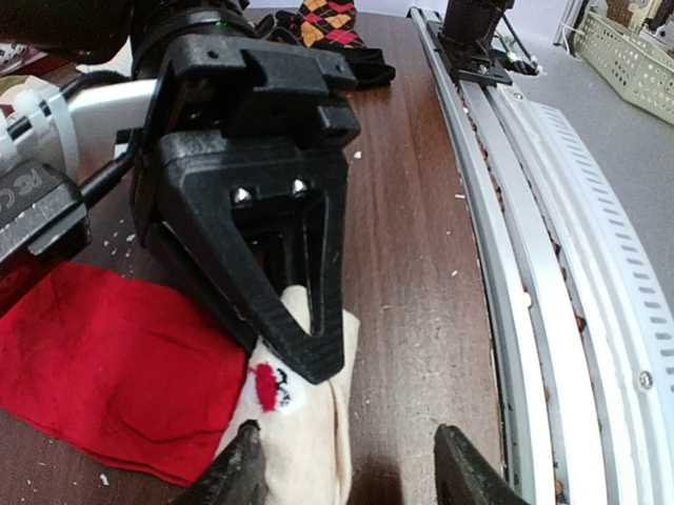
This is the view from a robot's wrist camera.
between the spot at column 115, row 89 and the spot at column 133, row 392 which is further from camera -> the spot at column 133, row 392
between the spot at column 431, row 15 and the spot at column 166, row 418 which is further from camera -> the spot at column 431, row 15
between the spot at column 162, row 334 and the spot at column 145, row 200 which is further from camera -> the spot at column 162, row 334
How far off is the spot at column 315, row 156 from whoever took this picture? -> 0.115 metres
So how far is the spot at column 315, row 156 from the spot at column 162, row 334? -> 0.094 metres
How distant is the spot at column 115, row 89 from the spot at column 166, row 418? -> 0.114 metres
